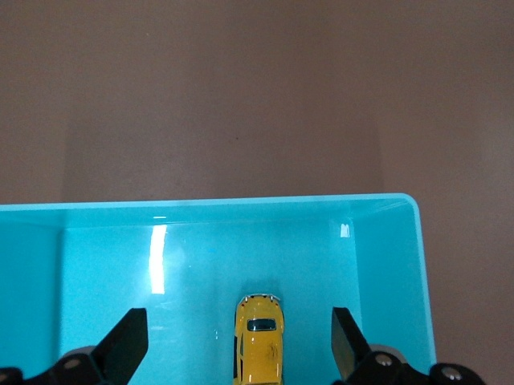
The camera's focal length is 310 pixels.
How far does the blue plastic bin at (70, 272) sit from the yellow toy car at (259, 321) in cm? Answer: I'd say 18.2 cm.
